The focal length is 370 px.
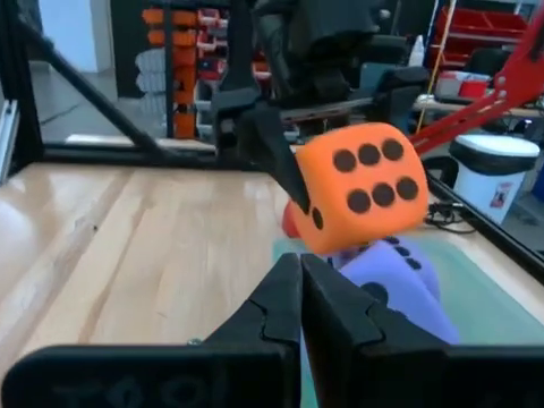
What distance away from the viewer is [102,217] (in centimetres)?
49.3

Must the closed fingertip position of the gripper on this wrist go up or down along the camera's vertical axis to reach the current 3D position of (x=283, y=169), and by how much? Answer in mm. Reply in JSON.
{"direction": "up", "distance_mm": 44}

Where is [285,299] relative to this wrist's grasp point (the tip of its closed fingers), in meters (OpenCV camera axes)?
(-0.005, 0.000, -0.035)

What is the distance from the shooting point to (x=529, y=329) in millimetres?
368

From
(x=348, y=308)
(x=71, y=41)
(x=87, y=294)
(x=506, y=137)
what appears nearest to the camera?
(x=348, y=308)

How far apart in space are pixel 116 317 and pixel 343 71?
11.54 inches

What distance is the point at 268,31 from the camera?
311mm

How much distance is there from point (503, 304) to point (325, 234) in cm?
27.3

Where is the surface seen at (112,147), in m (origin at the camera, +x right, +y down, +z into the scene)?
(-0.304, -0.107, 0.693)

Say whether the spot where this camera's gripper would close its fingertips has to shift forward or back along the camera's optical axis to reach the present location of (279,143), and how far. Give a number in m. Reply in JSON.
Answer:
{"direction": "forward", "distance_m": 0.160}

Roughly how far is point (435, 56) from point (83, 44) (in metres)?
4.184

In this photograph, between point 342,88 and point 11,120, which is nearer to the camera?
point 342,88

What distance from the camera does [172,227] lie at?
48.6cm

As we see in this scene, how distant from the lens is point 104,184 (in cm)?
58.8

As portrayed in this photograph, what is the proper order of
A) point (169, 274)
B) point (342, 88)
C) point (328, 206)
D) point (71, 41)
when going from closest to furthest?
point (328, 206) < point (342, 88) < point (169, 274) < point (71, 41)

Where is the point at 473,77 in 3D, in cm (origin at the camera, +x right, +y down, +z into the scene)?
(133.8, -84.1, 247.9)

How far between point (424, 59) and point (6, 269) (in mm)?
3002

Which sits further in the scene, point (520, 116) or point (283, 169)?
point (520, 116)

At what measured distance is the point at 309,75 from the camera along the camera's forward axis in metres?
0.292

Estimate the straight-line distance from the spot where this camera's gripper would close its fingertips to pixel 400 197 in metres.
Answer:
0.170

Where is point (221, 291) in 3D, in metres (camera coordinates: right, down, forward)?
(-0.052, 0.091, 0.379)

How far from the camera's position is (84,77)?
60.5cm

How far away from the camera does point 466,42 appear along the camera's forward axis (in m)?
3.818

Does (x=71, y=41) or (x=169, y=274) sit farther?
(x=71, y=41)

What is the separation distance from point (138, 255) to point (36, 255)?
111 millimetres

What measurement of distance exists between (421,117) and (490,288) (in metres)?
1.985

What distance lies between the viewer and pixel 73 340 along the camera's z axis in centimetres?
30.3
